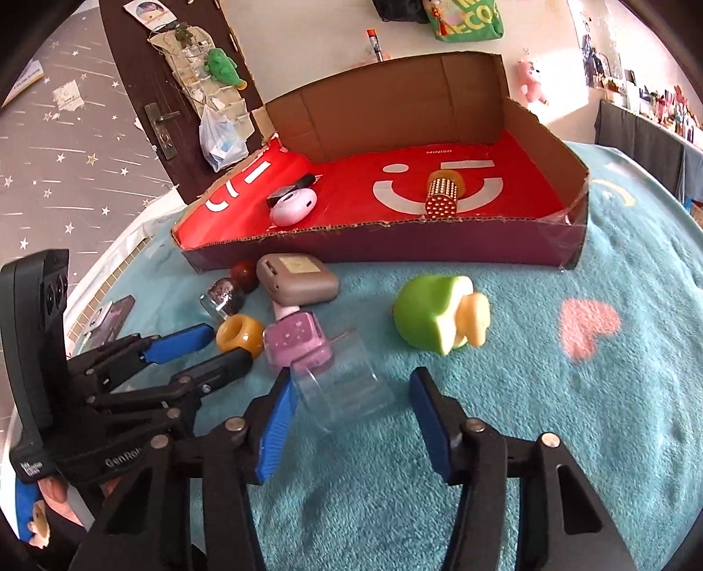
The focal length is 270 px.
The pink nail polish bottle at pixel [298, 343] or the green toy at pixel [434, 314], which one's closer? the green toy
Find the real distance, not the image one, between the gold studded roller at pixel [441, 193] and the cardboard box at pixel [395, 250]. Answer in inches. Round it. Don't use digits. three inches
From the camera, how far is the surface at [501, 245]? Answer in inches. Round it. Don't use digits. six inches
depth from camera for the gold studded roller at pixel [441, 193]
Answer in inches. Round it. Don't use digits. seven inches
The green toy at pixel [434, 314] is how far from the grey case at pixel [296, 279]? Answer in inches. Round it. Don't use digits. three inches
